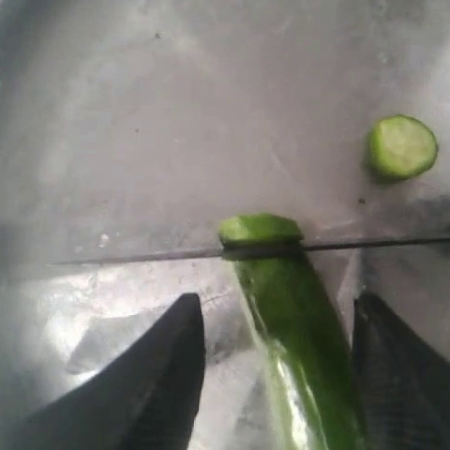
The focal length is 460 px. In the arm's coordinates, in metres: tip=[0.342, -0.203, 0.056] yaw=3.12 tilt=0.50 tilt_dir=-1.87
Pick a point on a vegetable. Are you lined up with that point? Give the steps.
Vegetable: pixel (299, 375)
Spot straight below the gripper: (280, 326)
Error right in the image ≈ 0.004 m
Error up in the image ≈ -0.012 m
Image right, in the arm's axes = (cos(yaw), sin(yaw)) = (cos(3.12), sin(3.12)) = (-1.000, 0.022)
Image up, in the arm's axes = (-sin(yaw), cos(yaw)) = (-0.022, -1.000)
Move = error right × image right + error up × image up = 0.004 × (-1.000, 0.022) + (-0.012) × (-0.022, -1.000) = (-0.004, 0.012) m
Goal = tip + move = (0.342, -0.203) + (-0.004, 0.012) = (0.338, -0.191) m
Length of the move = √((-0.004)² + 0.012²) = 0.013 m
Lined up (within 0.02 m)? 0.013 < 0.02, so yes
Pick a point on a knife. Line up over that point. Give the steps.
Knife: pixel (397, 242)
Spot straight below the gripper: (280, 326)
Error right in the image ≈ 0.046 m
Error up in the image ≈ 0.023 m
Image right, in the arm's axes = (cos(yaw), sin(yaw)) = (cos(3.12), sin(3.12)) = (-1.000, 0.022)
Image up, in the arm's axes = (-sin(yaw), cos(yaw)) = (-0.022, -1.000)
Move = error right × image right + error up × image up = 0.046 × (-1.000, 0.022) + 0.023 × (-0.022, -1.000) = (-0.047, -0.022) m
Goal = tip + move = (0.342, -0.203) + (-0.047, -0.022) = (0.295, -0.225) m
Length of the move = √((-0.047)² + (-0.022)²) = 0.052 m
Already lined up (within 0.02 m)? 0.052 ≥ 0.02, so no
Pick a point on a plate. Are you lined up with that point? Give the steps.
Plate: pixel (117, 112)
Spot straight below the gripper: (280, 326)
Error right in the image ≈ -0.048 m
Error up in the image ≈ 0.064 m
Image right, in the arm's axes = (cos(yaw), sin(yaw)) = (cos(3.12), sin(3.12)) = (-1.000, 0.022)
Image up, in the arm's axes = (-sin(yaw), cos(yaw)) = (-0.022, -1.000)
Move = error right × image right + error up × image up = -0.048 × (-1.000, 0.022) + 0.064 × (-0.022, -1.000) = (0.047, -0.065) m
Goal = tip + move = (0.342, -0.203) + (0.047, -0.065) = (0.389, -0.268) m
Length of the move = √(0.047² + (-0.065)²) = 0.080 m
Lined up (within 0.02 m)? 0.080 ≥ 0.02, so no
